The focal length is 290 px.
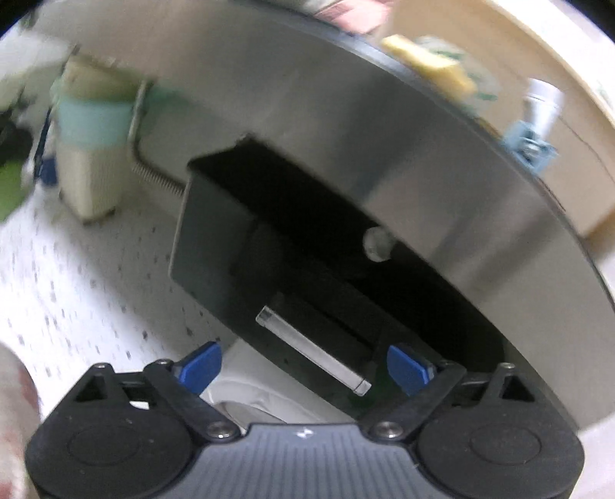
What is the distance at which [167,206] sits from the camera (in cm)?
100.4

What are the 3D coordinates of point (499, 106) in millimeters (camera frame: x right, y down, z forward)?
(187, -168, 194)

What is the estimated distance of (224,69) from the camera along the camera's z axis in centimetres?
14.5

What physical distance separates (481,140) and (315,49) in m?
0.102

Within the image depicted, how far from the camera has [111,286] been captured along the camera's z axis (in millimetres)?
724

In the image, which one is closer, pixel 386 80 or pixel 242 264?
pixel 386 80

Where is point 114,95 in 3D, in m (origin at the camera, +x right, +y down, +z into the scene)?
(-0.454, -0.430, 0.446)

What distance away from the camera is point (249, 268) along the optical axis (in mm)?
324

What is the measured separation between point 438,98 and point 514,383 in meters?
0.132

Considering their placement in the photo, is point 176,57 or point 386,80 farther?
point 176,57

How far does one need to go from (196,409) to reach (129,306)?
0.824 m

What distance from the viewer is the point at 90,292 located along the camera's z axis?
2.214 ft

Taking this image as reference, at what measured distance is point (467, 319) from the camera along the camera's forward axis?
0.299 metres

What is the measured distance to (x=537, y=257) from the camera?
0.423 ft

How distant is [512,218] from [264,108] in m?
0.161

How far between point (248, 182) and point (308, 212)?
73mm

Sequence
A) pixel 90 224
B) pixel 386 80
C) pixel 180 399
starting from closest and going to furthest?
pixel 180 399, pixel 386 80, pixel 90 224

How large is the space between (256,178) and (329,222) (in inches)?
3.74

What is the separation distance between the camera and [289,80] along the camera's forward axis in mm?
137

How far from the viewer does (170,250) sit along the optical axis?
2.984 ft

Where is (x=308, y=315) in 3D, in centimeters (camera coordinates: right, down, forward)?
(0.0, 4.0, 31.2)

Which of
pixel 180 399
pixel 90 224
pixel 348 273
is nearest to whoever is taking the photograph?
pixel 180 399

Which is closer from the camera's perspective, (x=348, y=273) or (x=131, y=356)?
(x=348, y=273)
